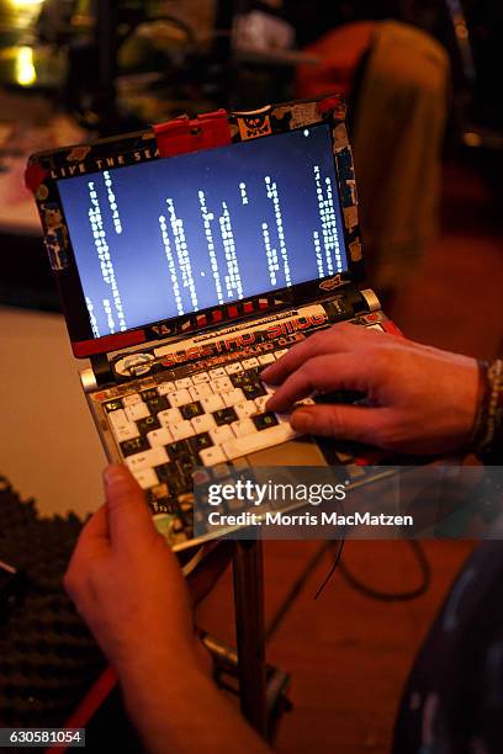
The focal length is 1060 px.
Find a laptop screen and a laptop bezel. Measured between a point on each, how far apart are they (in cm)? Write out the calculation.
Laptop screen: at (204, 228), depth ~ 88.2 cm
Laptop bezel: at (152, 149), depth ~ 83.6 cm
Difference in the image plane ~ 6.8 cm
Depth difference = 88.2 - 83.6 = 4.6 cm
Distance = sqrt(difference in the image plane**2 + depth difference**2) = sqrt(6.8**2 + 4.6**2) = 8.2 cm
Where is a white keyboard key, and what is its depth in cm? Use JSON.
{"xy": [258, 440], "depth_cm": 82.5}
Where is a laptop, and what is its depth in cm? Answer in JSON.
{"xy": [204, 285], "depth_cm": 89.7}
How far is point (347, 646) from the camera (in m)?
1.333
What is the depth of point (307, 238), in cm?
90.8
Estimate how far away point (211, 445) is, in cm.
82.2
